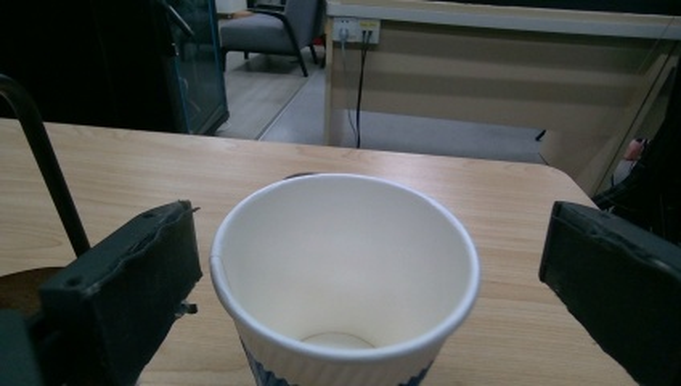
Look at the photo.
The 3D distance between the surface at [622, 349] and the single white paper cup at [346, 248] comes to 4 inches.
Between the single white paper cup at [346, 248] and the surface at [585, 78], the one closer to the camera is the single white paper cup at [346, 248].
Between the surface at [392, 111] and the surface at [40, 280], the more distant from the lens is the surface at [392, 111].
